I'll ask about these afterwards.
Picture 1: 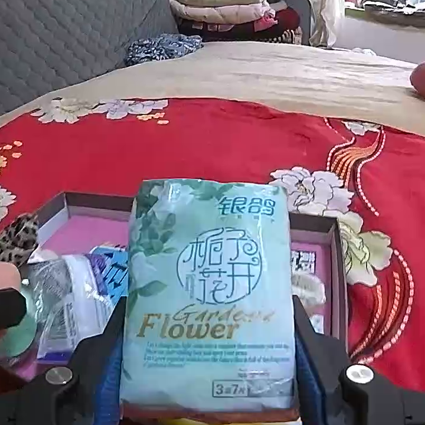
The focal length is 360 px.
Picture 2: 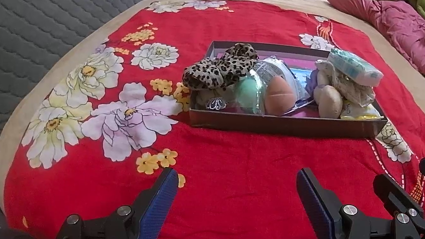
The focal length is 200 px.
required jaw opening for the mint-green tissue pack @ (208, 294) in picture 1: 4.7 cm
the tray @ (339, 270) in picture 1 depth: 27.2 cm
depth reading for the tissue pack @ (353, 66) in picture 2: 22.7 cm
